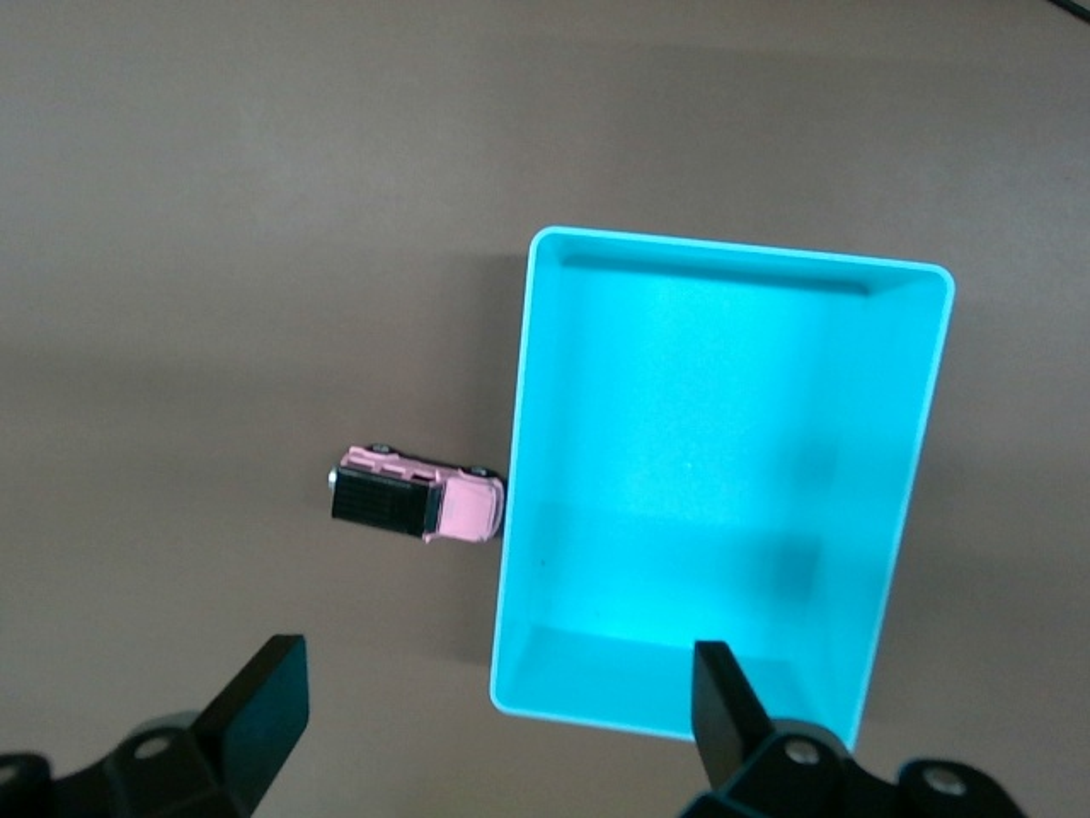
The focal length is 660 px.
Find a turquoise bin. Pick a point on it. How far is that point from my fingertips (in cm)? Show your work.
Where the fingertips would meet: pixel (505, 651), depth ≈ 16.4 cm
Turquoise bin: pixel (724, 399), depth ≈ 48.8 cm
Ahead = object depth - fingertip depth = 48.8 - 16.4 = 32.4 cm
Right of the fingertips ≈ 14.1 cm
Down from the fingertips ≈ -6.9 cm
Straight-line distance = √(ahead² + right² + down²) = √(32.4² + 14.1² + (-6.9)²) = 36.0 cm
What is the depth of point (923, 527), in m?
0.490
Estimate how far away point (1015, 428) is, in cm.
47.0
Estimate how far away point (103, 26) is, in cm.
48.3
